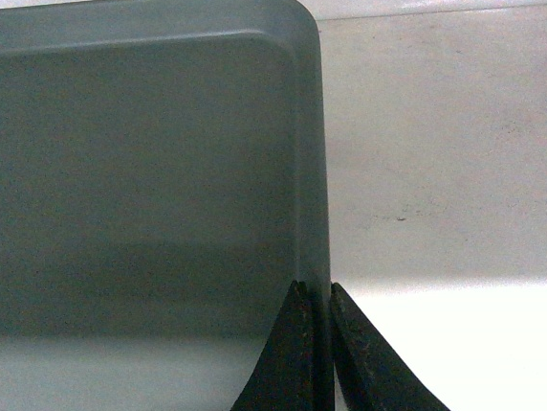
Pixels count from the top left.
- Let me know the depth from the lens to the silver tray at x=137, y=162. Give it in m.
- 0.134 m
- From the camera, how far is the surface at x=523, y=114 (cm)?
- 24.8 cm
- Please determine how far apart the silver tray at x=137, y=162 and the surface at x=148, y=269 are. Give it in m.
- 0.041 m
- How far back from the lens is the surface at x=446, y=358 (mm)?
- 172 mm
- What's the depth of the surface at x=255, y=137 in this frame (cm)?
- 13.5 cm
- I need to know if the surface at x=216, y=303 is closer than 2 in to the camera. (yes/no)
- No
